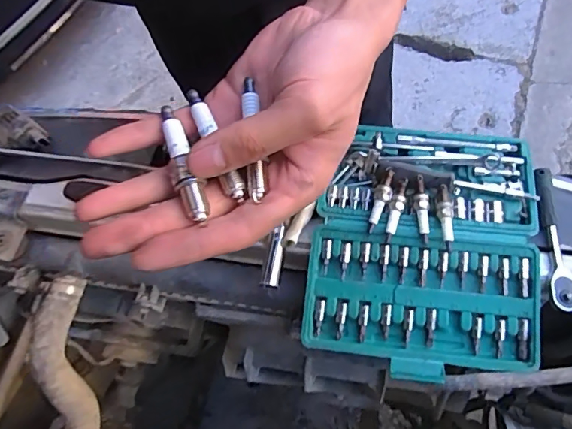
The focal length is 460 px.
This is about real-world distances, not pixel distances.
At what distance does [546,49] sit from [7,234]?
5.806ft

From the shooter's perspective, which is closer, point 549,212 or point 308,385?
point 549,212

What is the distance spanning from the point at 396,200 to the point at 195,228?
0.29m

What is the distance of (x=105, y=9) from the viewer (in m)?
2.27

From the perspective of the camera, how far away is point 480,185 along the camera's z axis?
477mm

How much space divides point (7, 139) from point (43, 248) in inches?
5.37

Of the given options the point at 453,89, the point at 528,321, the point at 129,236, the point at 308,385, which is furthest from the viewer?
the point at 453,89

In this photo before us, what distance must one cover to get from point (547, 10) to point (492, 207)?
167.1 centimetres

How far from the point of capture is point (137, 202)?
24.3 centimetres

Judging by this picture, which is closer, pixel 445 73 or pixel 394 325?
pixel 394 325

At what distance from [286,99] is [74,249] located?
0.45 m

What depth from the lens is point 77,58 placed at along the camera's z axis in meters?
2.24

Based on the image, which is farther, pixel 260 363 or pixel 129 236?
pixel 260 363

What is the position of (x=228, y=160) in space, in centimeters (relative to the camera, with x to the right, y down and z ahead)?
(-2.8, -2.7, 23.2)

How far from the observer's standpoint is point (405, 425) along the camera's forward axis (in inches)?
51.38

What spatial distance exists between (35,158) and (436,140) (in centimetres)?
47.9

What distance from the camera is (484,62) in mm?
1618

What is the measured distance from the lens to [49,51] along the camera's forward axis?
2314 mm

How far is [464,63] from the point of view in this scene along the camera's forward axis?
1.64 m

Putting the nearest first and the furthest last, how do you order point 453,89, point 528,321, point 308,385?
point 528,321
point 308,385
point 453,89

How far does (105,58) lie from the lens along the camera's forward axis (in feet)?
7.03

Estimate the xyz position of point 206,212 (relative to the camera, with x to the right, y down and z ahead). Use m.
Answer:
(-0.038, -0.001, 0.237)

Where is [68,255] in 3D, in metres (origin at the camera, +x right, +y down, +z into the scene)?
(-0.249, 0.044, 0.587)
